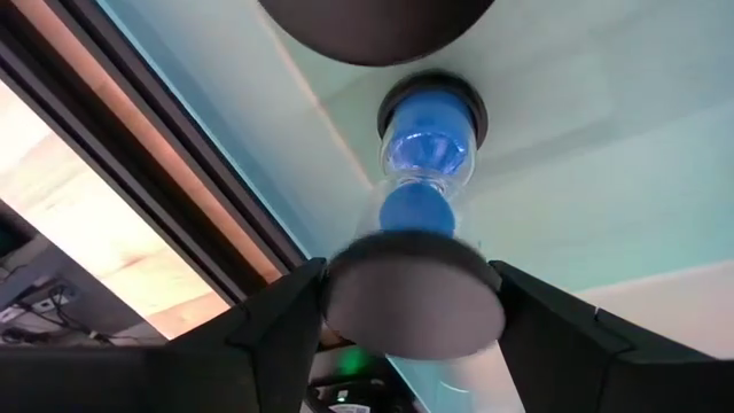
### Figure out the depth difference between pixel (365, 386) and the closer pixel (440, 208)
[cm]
14.1 centimetres.

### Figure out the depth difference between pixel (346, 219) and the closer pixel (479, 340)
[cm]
12.2 centimetres.

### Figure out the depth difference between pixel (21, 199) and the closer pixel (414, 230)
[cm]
17.0 centimetres.

